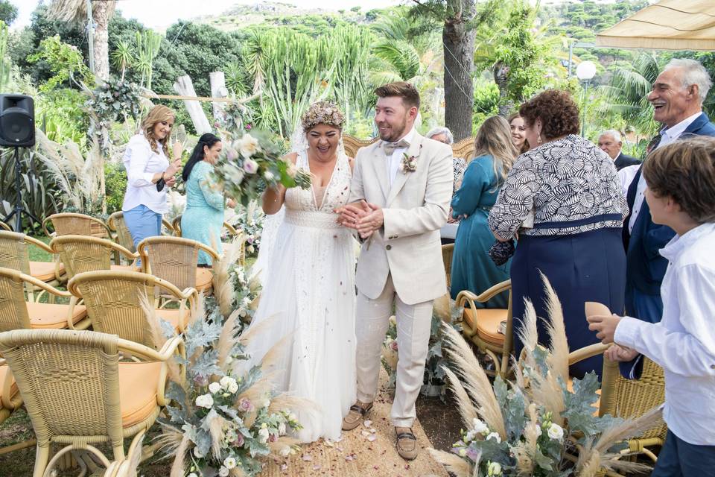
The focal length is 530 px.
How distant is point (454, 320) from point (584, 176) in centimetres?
147

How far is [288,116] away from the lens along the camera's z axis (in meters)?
36.0

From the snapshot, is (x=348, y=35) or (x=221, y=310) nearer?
(x=221, y=310)

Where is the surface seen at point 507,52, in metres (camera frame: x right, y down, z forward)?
(3.70, -4.58, 13.09)

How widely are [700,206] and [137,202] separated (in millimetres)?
5100

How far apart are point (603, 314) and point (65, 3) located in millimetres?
27802

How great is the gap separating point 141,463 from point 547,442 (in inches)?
87.1

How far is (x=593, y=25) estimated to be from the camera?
73438mm

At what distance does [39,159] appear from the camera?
34.3 ft

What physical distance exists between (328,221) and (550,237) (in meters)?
1.36

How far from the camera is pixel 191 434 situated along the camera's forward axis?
2623 millimetres

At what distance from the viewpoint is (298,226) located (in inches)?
137

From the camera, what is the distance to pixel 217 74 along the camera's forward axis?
2077 centimetres

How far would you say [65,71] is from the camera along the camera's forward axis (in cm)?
1451

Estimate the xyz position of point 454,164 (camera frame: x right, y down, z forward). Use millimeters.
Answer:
(1125, -858, 6152)

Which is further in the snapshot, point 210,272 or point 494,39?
point 494,39

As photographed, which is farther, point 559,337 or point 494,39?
point 494,39

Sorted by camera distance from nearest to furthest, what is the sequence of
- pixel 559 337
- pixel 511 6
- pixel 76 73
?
pixel 559 337 → pixel 511 6 → pixel 76 73

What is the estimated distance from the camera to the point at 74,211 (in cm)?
935

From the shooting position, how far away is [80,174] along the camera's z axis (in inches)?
365

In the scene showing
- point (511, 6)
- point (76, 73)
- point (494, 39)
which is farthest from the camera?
point (76, 73)

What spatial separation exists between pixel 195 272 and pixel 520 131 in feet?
10.9

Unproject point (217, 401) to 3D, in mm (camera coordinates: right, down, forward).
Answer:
(-736, 853, 2787)
